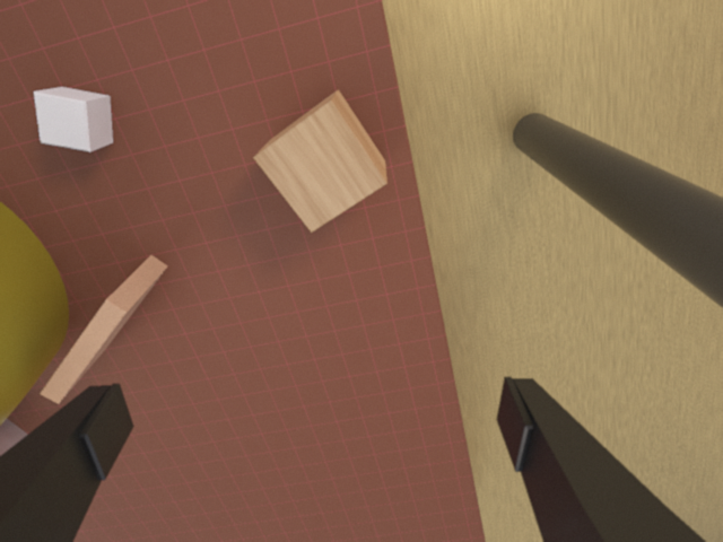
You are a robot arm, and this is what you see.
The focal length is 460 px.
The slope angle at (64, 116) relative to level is 0°.
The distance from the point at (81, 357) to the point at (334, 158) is 23.2 centimeters.
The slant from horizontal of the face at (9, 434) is 90°.
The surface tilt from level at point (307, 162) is 0°.
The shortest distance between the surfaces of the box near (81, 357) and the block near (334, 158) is 13.5 centimeters.
